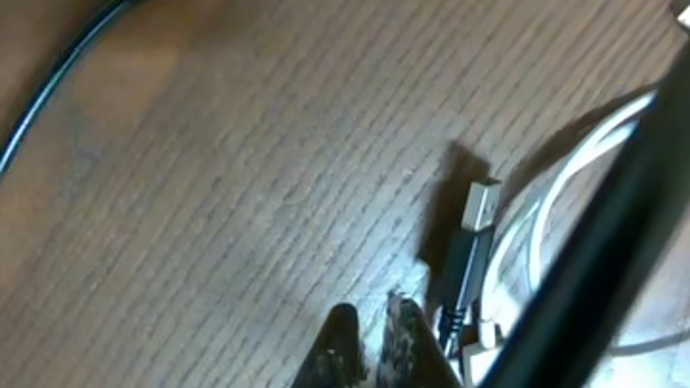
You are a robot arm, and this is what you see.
The spot at pixel x=379, y=21 is how far from the camera? approximately 15.0 centimeters
Distance of the spot at pixel x=272, y=366 from the lens? approximately 17.3 centimeters
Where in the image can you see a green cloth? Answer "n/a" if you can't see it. n/a
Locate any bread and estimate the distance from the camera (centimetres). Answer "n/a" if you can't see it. n/a
